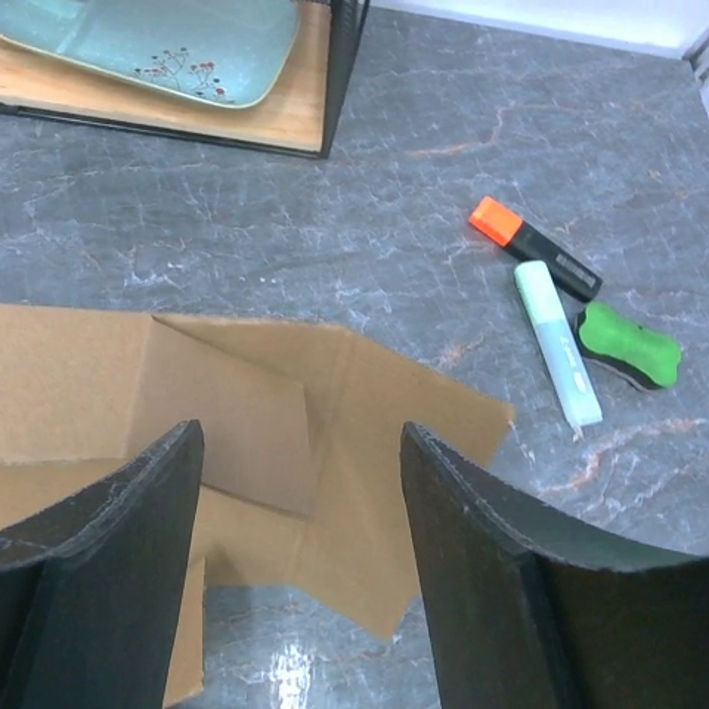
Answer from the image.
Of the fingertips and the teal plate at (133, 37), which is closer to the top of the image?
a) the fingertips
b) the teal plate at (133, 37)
b)

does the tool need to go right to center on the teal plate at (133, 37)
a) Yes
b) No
b)

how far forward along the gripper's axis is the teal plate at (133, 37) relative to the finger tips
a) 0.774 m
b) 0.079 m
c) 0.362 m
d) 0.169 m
c)

